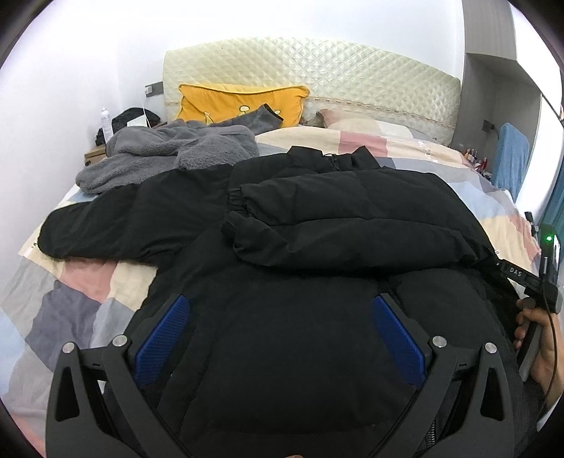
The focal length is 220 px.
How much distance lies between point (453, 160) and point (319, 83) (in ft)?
2.430

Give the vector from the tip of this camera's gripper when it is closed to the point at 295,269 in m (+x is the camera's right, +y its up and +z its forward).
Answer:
(0.017, -0.006, 0.102)

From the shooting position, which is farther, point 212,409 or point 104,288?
point 104,288

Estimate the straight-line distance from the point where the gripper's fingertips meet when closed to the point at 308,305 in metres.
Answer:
0.078

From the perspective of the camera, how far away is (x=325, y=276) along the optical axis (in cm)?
22.8

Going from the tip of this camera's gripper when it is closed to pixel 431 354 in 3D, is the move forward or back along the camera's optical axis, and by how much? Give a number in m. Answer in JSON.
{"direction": "back", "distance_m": 0.074}

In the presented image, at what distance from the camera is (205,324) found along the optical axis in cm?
18.8

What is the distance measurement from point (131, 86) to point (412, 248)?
169.6 cm

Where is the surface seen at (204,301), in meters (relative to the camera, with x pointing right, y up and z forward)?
(-0.079, -0.074, 0.214)

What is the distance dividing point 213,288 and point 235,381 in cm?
11.8

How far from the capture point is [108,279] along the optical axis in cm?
24.8

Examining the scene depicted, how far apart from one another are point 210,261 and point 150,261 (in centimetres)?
9.6

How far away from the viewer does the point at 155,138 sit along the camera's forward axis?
53.5 centimetres

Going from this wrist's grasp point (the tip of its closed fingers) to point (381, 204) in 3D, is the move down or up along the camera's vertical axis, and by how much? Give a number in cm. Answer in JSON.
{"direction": "up", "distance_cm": 6.9}

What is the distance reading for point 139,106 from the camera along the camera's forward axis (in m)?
1.053

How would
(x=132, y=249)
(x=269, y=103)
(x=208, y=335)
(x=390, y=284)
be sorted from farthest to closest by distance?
1. (x=269, y=103)
2. (x=132, y=249)
3. (x=390, y=284)
4. (x=208, y=335)

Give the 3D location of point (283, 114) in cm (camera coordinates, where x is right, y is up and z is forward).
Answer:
(2.0, 50.1, 82.7)

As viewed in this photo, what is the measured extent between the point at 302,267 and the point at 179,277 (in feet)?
0.498

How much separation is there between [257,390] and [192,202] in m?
0.289

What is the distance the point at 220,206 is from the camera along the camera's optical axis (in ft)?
1.122

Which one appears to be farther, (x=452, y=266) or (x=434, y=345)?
(x=452, y=266)

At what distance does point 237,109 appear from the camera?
0.868 m

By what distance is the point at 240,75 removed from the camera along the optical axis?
0.882 meters

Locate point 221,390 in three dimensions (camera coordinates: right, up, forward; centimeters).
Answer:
(-4.3, -11.7, 12.4)

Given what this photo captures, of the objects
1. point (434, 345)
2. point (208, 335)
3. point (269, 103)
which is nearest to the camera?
point (434, 345)

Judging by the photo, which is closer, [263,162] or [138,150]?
[263,162]

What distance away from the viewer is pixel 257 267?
0.250 m
